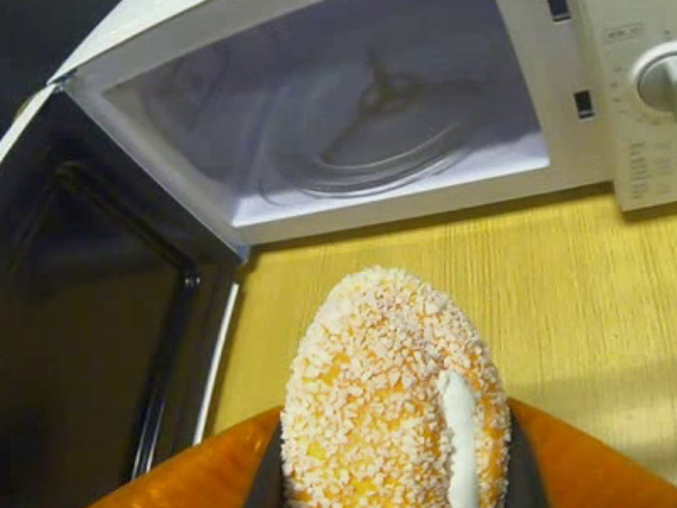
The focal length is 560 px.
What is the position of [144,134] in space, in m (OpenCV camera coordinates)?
(-0.148, -0.098, 0.381)

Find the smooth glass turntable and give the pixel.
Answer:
(363, 137)

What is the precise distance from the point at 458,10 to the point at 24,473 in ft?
1.929

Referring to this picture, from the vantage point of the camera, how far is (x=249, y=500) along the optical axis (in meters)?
0.102

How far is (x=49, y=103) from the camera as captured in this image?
1.024ft

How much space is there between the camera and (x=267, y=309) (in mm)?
451

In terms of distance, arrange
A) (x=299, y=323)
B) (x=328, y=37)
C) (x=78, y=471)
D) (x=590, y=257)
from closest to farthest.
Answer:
(x=78, y=471) < (x=590, y=257) < (x=299, y=323) < (x=328, y=37)

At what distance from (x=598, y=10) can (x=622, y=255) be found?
19.4 cm

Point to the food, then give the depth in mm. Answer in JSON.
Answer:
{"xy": [392, 458], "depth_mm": 110}

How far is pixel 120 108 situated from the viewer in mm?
357

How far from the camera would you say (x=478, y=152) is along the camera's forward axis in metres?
0.385

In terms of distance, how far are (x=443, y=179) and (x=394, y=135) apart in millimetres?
81

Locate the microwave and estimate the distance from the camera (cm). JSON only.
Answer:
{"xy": [416, 53], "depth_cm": 50.4}

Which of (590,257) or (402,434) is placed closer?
(402,434)

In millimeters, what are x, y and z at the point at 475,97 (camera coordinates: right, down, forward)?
(114, -148, 426)

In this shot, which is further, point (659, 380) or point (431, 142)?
point (431, 142)

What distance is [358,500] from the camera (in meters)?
0.107

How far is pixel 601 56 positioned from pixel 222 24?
0.209 meters

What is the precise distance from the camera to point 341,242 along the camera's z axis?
0.456 meters

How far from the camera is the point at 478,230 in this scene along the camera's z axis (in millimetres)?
398
